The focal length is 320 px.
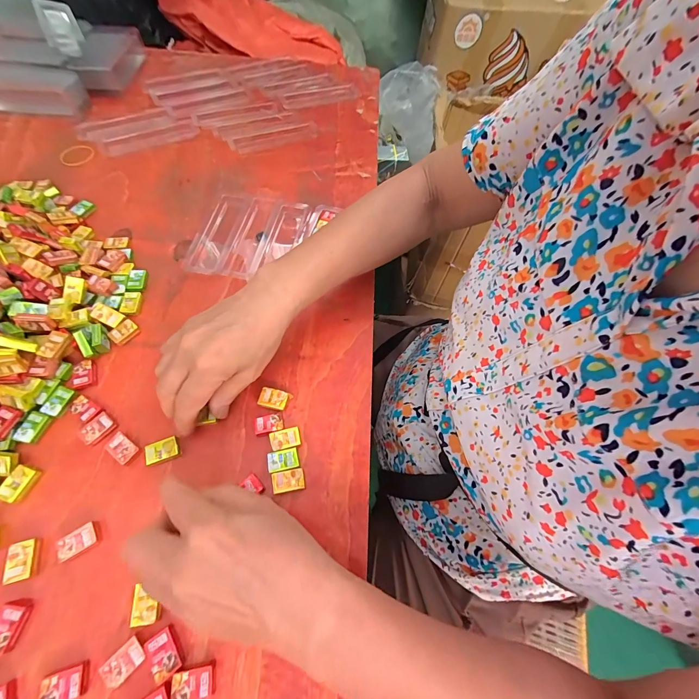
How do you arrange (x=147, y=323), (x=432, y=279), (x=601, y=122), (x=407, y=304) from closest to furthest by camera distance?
(x=601, y=122) → (x=147, y=323) → (x=432, y=279) → (x=407, y=304)

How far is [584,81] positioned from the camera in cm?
19.1

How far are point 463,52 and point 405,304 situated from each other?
0.693 meters

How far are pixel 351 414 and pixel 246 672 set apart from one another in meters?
0.193

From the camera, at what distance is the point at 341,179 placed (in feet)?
1.495

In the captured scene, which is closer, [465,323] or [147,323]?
[465,323]

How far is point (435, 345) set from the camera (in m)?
0.396

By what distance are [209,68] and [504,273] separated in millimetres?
650

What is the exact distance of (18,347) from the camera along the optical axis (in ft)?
0.918

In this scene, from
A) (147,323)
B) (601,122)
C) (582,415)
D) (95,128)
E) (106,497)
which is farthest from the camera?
(95,128)

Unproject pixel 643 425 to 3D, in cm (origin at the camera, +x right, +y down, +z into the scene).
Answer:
(12.6, 3.3, 13.7)

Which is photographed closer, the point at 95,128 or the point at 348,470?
the point at 348,470

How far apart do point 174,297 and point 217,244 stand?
82mm

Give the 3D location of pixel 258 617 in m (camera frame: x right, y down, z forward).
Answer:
(-0.049, 0.144, 0.172)

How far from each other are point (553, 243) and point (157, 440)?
33.6 centimetres

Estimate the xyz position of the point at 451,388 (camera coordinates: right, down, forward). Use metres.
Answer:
(0.081, 0.031, 0.254)

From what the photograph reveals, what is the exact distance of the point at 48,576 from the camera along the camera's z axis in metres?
0.233

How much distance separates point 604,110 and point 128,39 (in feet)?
2.495

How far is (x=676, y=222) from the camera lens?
0.411 ft

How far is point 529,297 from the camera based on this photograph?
8.47 inches

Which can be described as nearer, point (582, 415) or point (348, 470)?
point (582, 415)

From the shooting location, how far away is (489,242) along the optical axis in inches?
10.79

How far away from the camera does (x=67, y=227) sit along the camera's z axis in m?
0.369
